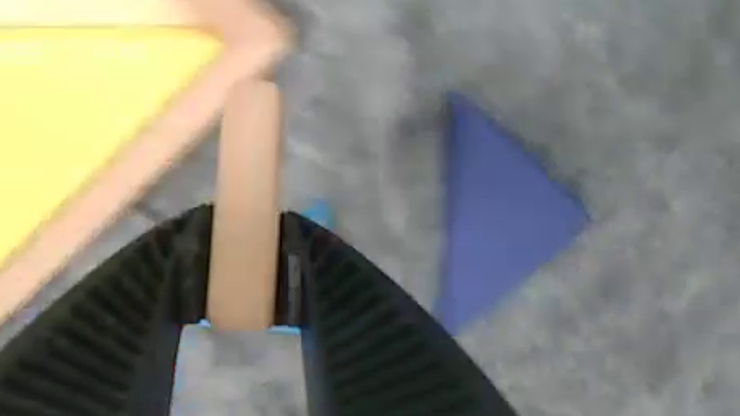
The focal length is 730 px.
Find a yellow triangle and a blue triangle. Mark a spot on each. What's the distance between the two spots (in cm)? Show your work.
Yellow triangle: at (13, 115), depth: about 15.7 cm
Blue triangle: at (510, 217), depth: about 17.1 cm
Offset in the image plane: about 11.4 cm
Depth offset = 17.1 - 15.7 = 1.4 cm
Straight-line distance = sqrt(offset in the image plane^2 + depth offset^2) = sqrt(11.4^2 + 1.4^2) = 11.5 cm
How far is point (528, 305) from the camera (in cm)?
19.1
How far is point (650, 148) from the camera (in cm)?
17.2
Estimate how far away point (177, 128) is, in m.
0.159
